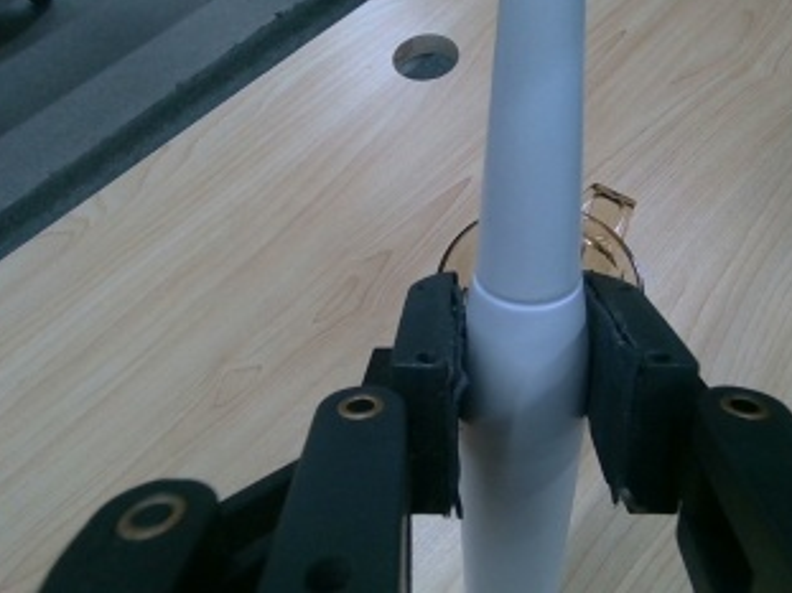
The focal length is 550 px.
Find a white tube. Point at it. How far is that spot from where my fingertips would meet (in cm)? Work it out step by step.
Where the fingertips would meet: at (510, 324), depth: about 11.4 cm
White tube: at (520, 433), depth: about 9.6 cm
Forward = object depth - fingertip depth = 9.6 - 11.4 = -1.8 cm
Right of the fingertips: about 0.0 cm
Down from the fingertips: about 1.8 cm
Straight-line distance = sqrt(forward^2 + right^2 + down^2) = sqrt((-1.8)^2 + 0.0^2 + 1.8^2) = 2.5 cm
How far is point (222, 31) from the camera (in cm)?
132.9
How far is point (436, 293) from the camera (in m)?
0.103
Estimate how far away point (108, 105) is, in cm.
124.5
